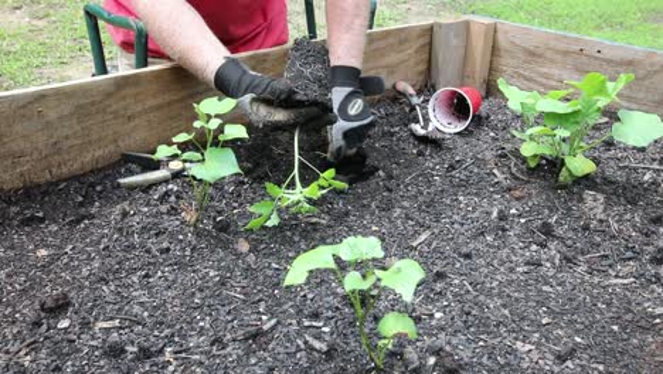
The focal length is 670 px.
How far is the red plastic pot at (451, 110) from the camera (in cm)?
222.5
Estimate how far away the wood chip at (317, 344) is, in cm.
126.2
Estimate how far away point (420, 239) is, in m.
1.60
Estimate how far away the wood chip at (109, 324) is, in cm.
131.8
